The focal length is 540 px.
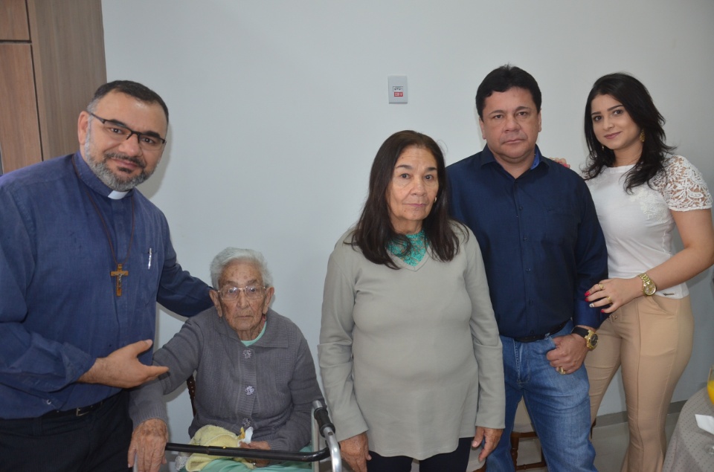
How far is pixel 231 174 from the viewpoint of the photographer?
250cm

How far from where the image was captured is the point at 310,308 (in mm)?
2686

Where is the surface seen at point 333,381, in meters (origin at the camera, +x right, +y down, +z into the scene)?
(-0.07, 0.44, 1.62)

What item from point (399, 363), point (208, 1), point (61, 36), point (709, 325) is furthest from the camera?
point (709, 325)

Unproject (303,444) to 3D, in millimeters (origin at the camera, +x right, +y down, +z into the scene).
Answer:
(-201, 788, 2027)

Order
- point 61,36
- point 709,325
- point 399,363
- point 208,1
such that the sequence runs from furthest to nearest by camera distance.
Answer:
point 709,325 → point 208,1 → point 61,36 → point 399,363

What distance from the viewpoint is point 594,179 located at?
7.19ft

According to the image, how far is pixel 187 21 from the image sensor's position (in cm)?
239

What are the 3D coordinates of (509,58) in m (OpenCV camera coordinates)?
(0.79, -0.92, 2.79)

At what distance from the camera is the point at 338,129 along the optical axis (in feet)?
8.54

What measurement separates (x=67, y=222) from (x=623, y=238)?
188 cm

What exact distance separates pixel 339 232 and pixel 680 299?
1.48 m

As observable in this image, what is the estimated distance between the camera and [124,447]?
65.0 inches

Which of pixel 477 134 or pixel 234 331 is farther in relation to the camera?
pixel 477 134

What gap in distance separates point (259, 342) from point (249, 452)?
49 centimetres

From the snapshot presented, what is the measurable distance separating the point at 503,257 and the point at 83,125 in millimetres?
1357

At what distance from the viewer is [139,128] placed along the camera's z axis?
154 centimetres

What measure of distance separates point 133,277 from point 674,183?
6.18 ft

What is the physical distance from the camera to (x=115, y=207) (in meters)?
1.57

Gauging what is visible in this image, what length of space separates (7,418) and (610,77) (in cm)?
227

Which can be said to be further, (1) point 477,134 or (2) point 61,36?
(1) point 477,134

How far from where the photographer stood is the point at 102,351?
150cm

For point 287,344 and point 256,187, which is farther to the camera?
point 256,187
